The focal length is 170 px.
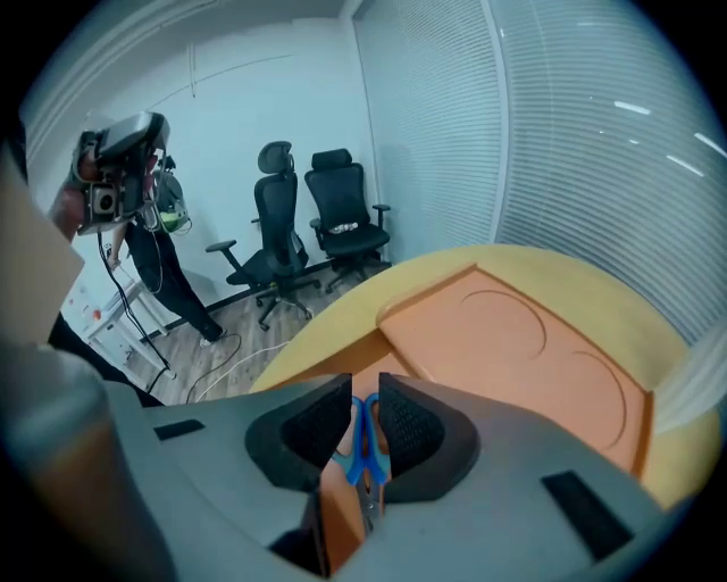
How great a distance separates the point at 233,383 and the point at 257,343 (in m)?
0.345

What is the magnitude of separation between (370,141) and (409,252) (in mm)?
1007

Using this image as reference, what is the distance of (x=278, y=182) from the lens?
0.827 metres

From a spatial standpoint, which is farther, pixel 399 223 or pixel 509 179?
pixel 399 223

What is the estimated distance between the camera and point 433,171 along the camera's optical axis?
2.681 feet

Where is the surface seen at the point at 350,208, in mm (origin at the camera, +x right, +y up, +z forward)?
(-129, 757, 1517)

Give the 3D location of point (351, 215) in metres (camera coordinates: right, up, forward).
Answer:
(-0.119, 0.701, 1.547)

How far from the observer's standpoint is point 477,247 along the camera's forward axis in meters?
0.382

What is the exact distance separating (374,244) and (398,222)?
12.41 inches

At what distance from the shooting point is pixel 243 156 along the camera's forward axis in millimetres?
1053

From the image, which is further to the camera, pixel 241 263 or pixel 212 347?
pixel 241 263

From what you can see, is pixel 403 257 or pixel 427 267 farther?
pixel 403 257

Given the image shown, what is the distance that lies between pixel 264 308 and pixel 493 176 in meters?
1.888

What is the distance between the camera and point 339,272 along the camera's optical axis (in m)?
1.779

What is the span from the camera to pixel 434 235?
103.5cm

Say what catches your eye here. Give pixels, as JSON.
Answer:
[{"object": "scissors", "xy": [358, 451]}]

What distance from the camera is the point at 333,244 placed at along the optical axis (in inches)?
52.16

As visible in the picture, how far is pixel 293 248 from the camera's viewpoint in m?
1.104
